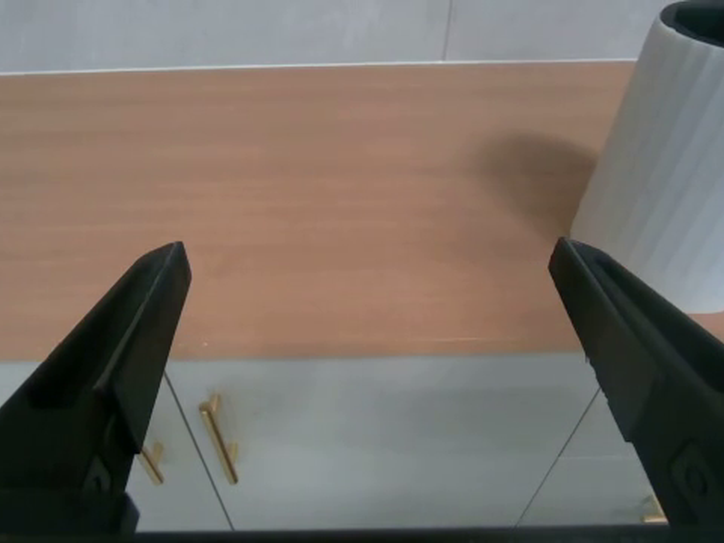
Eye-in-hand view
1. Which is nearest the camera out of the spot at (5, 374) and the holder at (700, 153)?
The holder at (700, 153) is closer.
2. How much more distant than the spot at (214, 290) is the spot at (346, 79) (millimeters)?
The gap is 325 millimeters.
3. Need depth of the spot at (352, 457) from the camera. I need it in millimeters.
Roughly 521 millimeters from the viewpoint.
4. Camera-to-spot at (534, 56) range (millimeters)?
It's 810 millimeters away.
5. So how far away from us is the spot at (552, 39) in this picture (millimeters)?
It's 796 millimeters away.
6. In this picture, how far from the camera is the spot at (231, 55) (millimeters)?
Approximately 784 millimeters.
